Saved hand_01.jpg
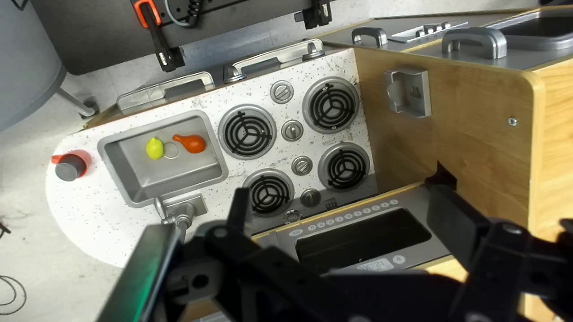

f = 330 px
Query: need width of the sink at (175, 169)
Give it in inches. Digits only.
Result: 9.8
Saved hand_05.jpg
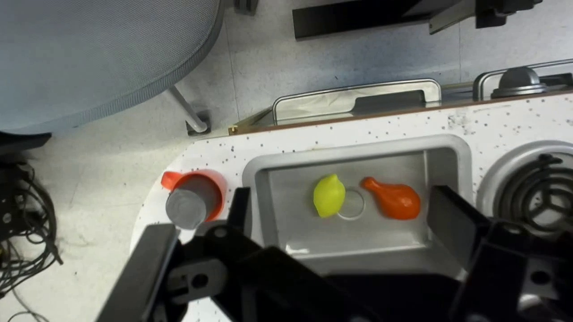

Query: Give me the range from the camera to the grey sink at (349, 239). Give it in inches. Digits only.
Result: 17.4
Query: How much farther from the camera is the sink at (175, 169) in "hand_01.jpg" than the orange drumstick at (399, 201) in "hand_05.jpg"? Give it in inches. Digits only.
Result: 16.6
